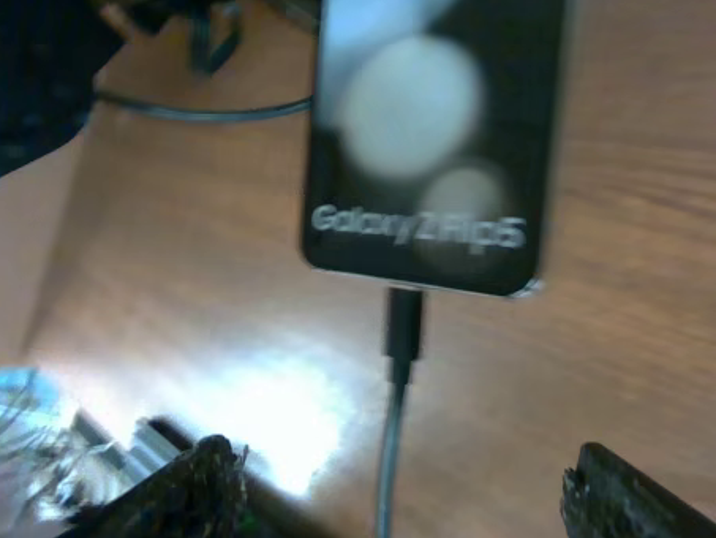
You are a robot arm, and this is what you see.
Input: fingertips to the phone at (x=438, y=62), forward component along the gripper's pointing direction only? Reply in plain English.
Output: For the fingertips to be even with the phone at (x=438, y=62), the arm must advance 0.063 m.
